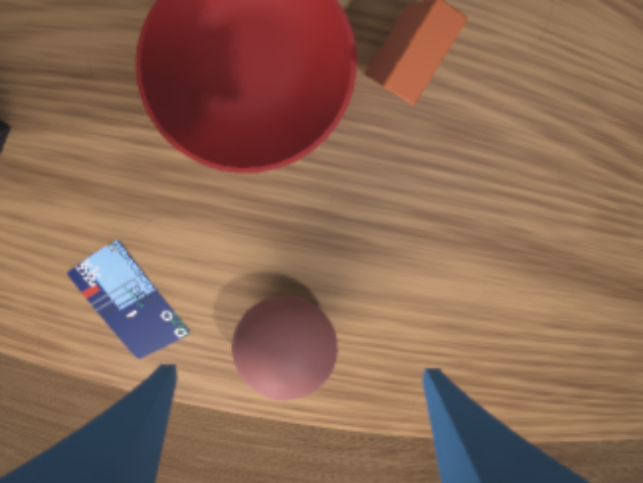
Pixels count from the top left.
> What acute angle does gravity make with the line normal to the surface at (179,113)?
~47 deg.
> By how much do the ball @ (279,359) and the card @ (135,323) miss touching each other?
~4.4 cm.
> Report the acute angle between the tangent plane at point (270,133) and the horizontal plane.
~40 deg.
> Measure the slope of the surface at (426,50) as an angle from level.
~0 deg.
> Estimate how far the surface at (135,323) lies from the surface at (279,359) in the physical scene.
~12.7 cm.
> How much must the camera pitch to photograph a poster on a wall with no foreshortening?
~66 deg.
